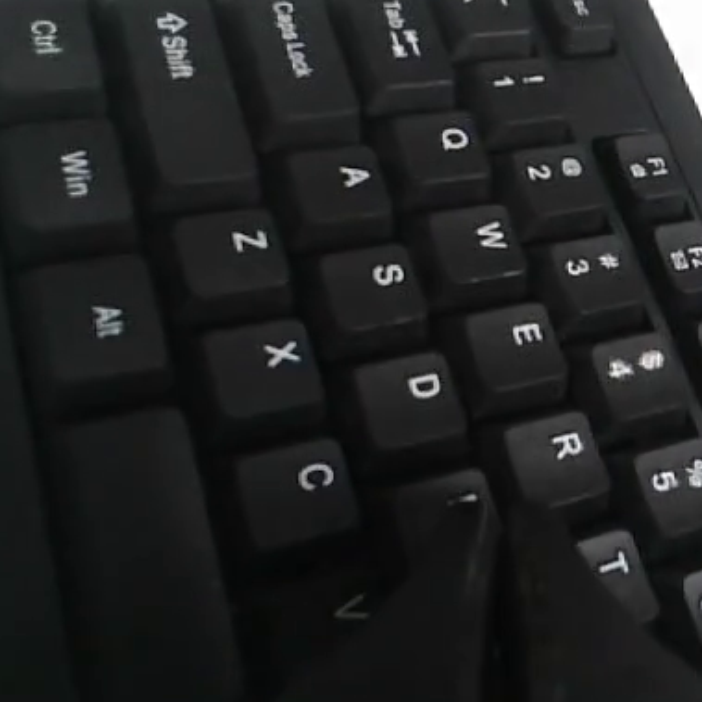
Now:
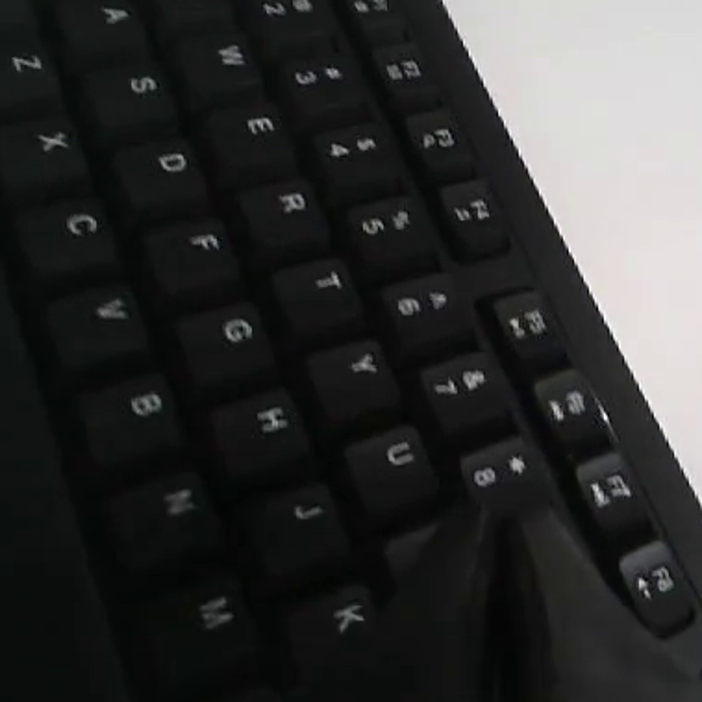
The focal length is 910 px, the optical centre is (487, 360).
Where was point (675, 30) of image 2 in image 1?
out of view
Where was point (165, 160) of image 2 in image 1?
[418, 386]
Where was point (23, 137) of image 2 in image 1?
[247, 352]
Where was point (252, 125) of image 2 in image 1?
[520, 338]
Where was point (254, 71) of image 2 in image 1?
[521, 263]
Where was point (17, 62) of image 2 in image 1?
[243, 245]
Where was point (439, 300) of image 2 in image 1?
out of view
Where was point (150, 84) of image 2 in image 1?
[400, 279]
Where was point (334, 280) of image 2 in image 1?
[622, 565]
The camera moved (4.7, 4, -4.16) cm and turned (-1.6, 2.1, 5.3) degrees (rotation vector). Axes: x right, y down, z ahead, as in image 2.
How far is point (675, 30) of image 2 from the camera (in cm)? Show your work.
Same point in image 1: out of view, so can't triangulate
Depth ≈ 27.1 cm
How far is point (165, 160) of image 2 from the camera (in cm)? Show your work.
Same point in image 1: (418, 386)
Lens distortion: small
Without the rotation = (418, 386) rotated by (1.6, -2.1, -5.3) degrees = (386, 368)
Disparity in x = 386 − 165 = 221 px
Pixels from centre = 386 − 487 = -101 px
Depth = (focal length × move right − pixels from centre × move ahead) ÷ disparity = (910 × 4.7 − (-101) × (-4.16)) ÷ 221 = (4277 − 420.16) ÷ 221 = 3856.84 ÷ 221 = 17.5 cm
